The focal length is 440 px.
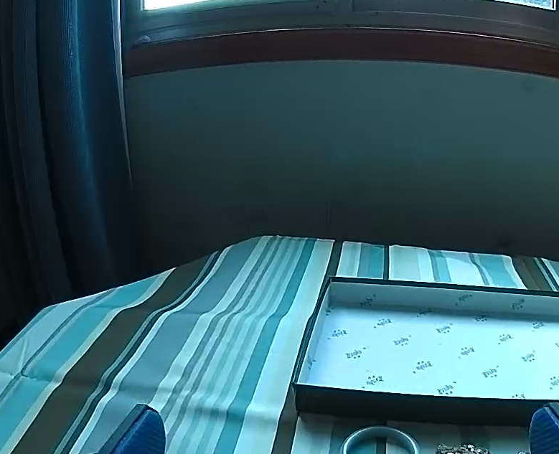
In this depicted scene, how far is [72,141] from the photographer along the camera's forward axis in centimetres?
82.4

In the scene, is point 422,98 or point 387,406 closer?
point 387,406

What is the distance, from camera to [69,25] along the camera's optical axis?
752mm

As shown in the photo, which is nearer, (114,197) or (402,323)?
(402,323)

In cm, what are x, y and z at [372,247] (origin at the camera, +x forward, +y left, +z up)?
(76.2, -16.3, -3.5)

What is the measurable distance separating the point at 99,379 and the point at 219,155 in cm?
67.4

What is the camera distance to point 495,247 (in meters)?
0.951

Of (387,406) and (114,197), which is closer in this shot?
(387,406)

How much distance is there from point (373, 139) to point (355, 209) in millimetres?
167

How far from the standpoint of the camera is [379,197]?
979 millimetres

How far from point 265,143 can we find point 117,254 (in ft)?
1.384

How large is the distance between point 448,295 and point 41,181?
778 millimetres

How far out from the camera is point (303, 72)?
0.917 m

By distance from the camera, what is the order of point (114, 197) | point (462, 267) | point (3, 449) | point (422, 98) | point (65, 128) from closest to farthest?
point (3, 449) < point (462, 267) < point (65, 128) < point (422, 98) < point (114, 197)

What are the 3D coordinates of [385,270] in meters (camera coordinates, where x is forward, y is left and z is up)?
(0.678, -0.166, -0.067)

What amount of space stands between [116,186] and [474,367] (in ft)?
2.748

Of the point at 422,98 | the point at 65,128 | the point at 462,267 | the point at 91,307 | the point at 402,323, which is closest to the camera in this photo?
the point at 402,323

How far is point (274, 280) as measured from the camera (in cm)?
67.4

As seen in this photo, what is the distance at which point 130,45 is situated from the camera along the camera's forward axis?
0.979m

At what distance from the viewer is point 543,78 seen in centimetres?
78.9

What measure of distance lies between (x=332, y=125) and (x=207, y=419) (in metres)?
0.710

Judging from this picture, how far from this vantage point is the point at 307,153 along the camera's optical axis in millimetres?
980

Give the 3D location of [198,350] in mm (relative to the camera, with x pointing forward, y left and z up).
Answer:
(495, 97, -140)
